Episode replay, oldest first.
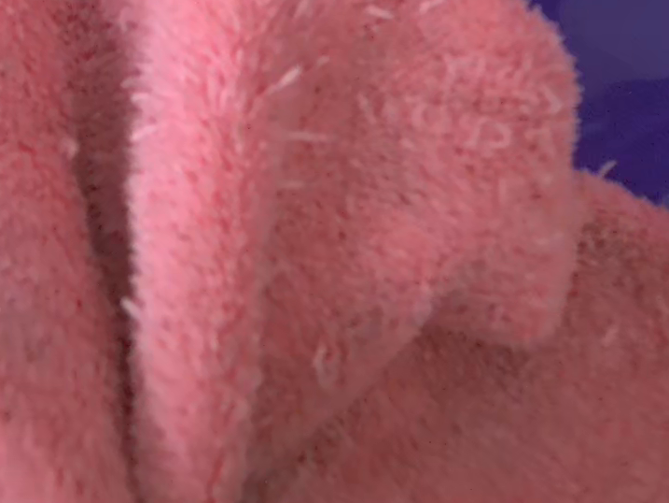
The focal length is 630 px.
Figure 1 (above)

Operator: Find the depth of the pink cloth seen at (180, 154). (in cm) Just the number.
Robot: 6.9
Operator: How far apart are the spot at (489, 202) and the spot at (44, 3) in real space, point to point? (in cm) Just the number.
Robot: 6.1
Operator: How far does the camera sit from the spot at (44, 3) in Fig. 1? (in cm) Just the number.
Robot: 6.5
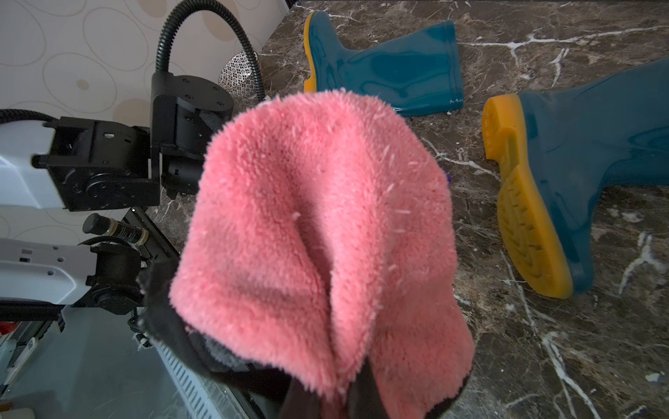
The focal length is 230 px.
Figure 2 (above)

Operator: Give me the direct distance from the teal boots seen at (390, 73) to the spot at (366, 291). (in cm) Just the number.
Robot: 43.7
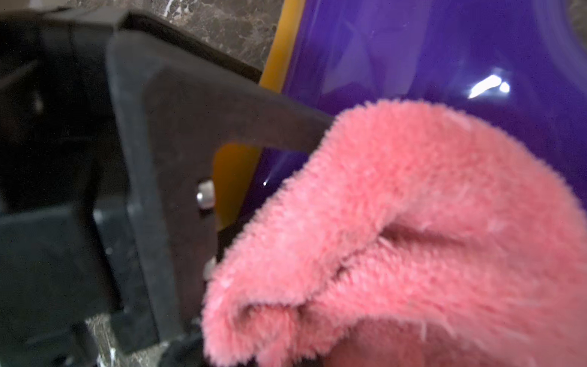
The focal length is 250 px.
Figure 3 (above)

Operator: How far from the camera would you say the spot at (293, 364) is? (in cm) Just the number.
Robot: 6.8
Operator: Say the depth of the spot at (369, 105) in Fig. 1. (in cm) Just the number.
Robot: 8.1
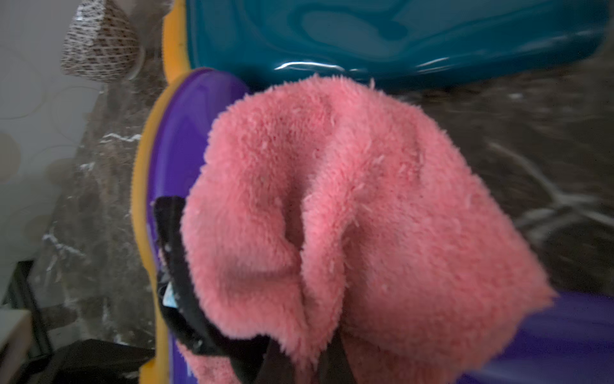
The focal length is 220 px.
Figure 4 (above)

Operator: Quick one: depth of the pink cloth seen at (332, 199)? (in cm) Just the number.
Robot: 7.1
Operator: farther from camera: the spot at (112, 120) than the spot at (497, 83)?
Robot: Yes
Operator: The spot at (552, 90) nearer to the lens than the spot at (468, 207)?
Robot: No
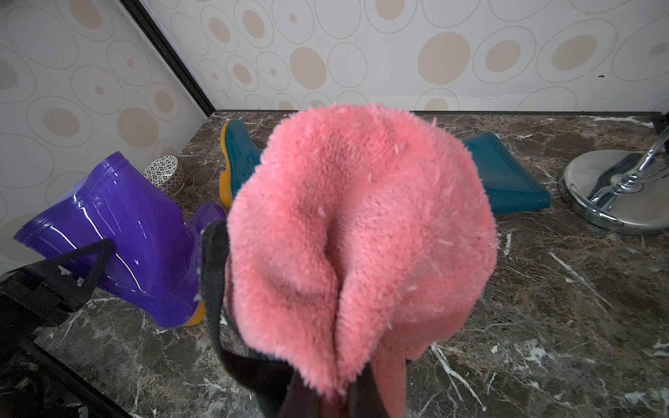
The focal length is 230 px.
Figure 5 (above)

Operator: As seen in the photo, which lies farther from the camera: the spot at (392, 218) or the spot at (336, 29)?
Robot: spot at (336, 29)
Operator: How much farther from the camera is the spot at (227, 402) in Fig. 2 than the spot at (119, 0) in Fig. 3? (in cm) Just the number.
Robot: 9.1
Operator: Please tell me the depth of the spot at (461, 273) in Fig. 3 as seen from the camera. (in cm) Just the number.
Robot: 6.8
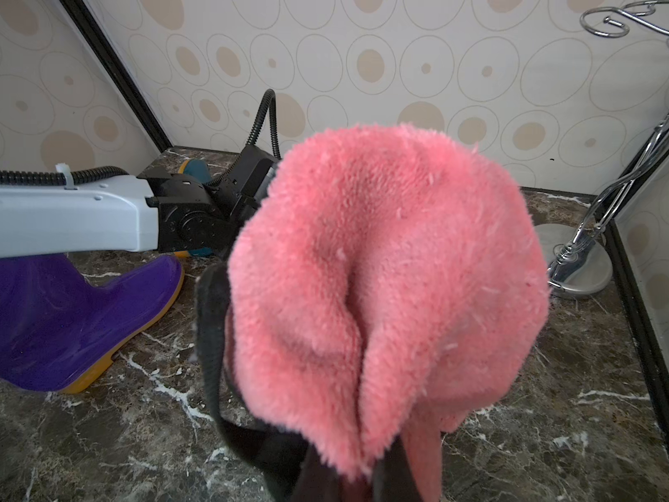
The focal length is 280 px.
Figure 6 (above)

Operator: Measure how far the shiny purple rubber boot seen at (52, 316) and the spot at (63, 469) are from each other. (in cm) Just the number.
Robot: 19.2
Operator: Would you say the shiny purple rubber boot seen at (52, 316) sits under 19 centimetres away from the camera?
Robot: No
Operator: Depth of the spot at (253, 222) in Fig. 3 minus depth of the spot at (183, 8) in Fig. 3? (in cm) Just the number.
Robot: -13.8
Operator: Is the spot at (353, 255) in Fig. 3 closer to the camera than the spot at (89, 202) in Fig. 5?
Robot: Yes
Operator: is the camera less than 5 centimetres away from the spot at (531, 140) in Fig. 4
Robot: No
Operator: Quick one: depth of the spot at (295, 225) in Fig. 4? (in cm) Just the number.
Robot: 7.6
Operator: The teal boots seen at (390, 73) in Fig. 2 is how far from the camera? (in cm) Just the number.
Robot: 41.6
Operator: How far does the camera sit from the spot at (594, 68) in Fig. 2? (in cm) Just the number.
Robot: 33.0
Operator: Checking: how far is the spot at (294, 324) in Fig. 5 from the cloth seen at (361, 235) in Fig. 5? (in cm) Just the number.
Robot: 3.1
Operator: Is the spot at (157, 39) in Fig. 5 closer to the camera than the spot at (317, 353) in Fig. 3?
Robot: No
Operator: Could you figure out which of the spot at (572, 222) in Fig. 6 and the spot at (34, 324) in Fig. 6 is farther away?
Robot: spot at (572, 222) in Fig. 6
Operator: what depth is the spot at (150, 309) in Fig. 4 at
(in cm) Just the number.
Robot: 22.8
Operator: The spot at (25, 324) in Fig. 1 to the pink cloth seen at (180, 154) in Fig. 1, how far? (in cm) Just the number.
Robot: 2.5
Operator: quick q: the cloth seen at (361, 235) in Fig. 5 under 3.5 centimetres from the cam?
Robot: No
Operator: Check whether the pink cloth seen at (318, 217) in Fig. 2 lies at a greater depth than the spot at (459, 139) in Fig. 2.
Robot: No
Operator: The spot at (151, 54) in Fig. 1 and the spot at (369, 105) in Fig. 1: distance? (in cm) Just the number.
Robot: 2.8
